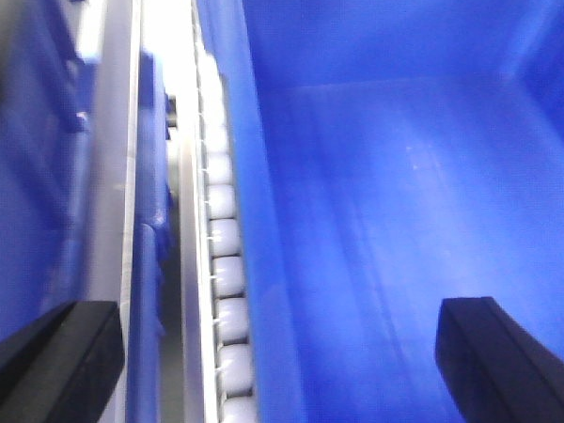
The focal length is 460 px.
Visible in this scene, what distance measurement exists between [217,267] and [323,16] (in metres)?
0.228

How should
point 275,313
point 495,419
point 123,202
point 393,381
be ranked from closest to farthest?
point 495,419 → point 275,313 → point 393,381 → point 123,202

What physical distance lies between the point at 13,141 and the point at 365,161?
26.9 cm

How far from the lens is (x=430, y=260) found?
1.203 feet

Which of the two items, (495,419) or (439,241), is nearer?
(495,419)

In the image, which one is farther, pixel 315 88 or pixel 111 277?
pixel 315 88

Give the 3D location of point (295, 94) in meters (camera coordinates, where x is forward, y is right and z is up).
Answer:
(0.447, 0.013, 0.114)

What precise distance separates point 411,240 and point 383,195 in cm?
4.4

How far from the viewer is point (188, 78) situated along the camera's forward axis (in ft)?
1.616

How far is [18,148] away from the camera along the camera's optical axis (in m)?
0.291

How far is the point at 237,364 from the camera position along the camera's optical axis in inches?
13.07

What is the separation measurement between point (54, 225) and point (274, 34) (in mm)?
242

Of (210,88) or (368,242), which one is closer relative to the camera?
(368,242)

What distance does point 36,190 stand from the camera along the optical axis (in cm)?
32.5

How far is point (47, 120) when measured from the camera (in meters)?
0.375

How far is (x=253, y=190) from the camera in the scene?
0.649 ft

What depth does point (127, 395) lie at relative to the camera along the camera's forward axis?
311 mm

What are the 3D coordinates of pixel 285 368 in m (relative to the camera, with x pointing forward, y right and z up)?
(0.167, 0.001, -0.056)

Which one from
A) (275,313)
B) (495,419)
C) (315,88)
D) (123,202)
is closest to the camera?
(495,419)

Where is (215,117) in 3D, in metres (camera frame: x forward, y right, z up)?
(0.471, -0.068, 0.097)

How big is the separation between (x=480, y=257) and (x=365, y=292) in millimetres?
98

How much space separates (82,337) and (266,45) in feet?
1.190

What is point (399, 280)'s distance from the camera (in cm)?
35.9
